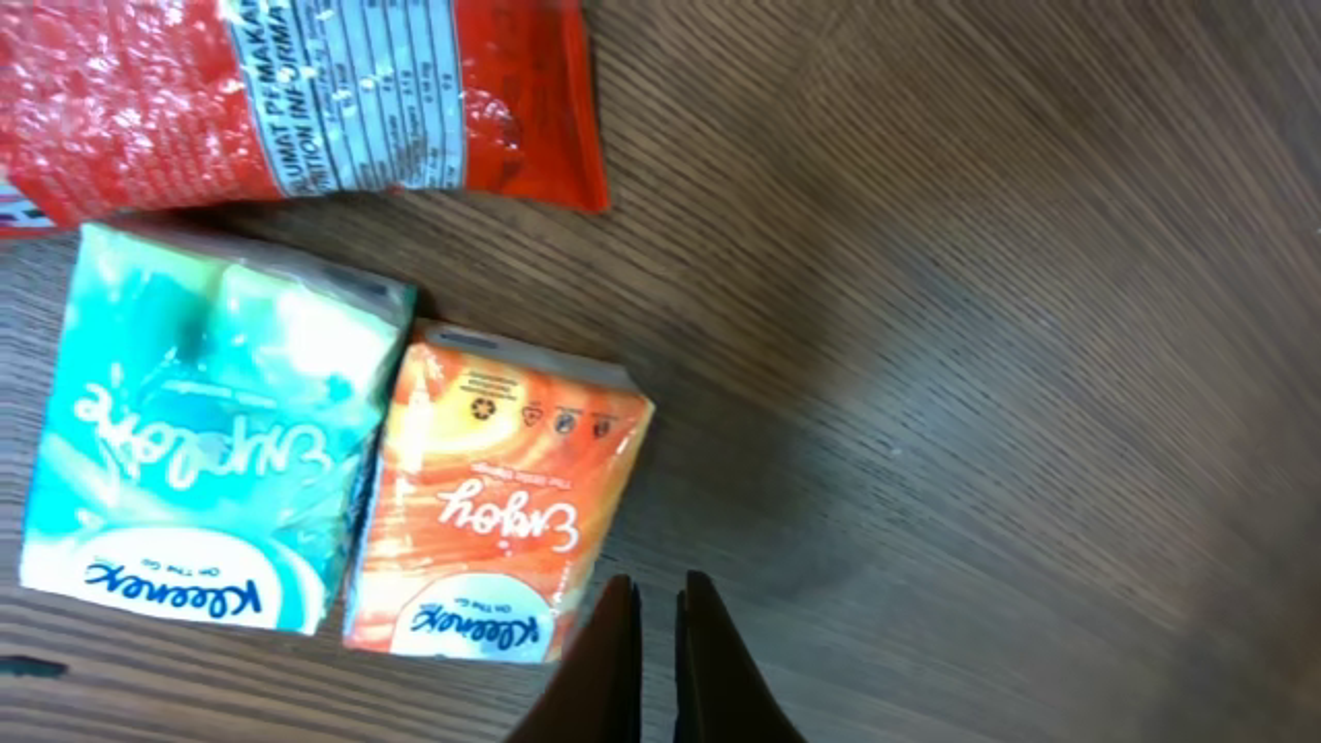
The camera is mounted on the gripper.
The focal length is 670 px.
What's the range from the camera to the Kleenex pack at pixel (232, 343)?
I'd say 4.6 in.

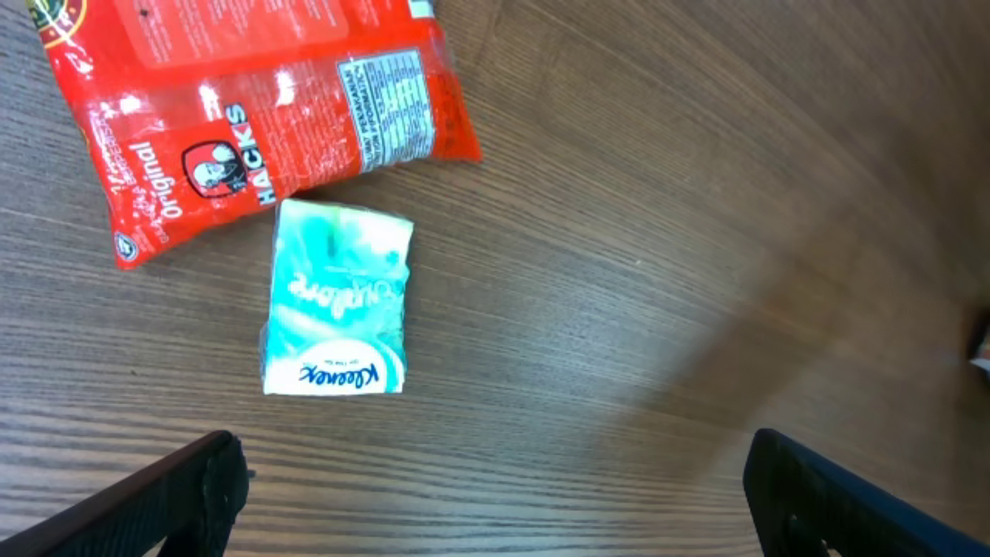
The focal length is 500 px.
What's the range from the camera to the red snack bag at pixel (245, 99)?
I'd say 6.3 in.

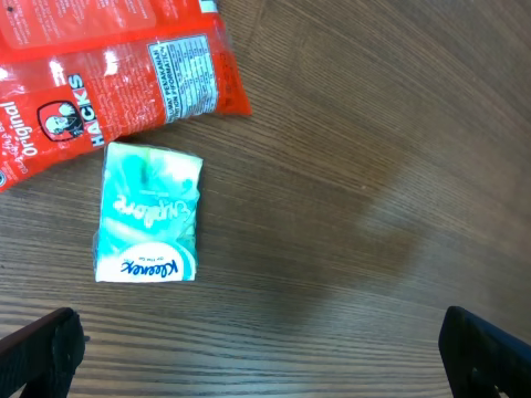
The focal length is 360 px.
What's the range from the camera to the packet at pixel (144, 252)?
I'd say 7.4 in.

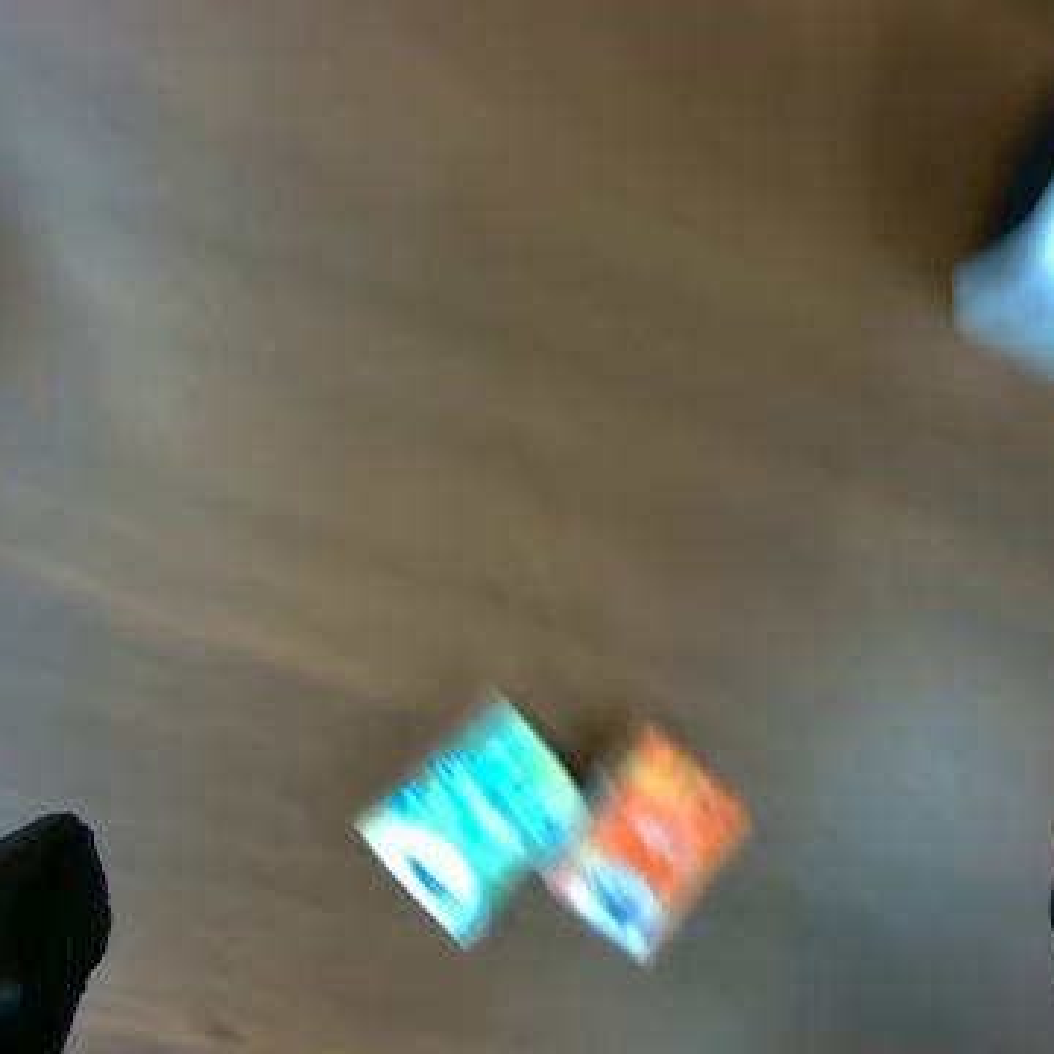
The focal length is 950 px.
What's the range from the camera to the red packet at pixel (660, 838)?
I'd say 14.7 in.

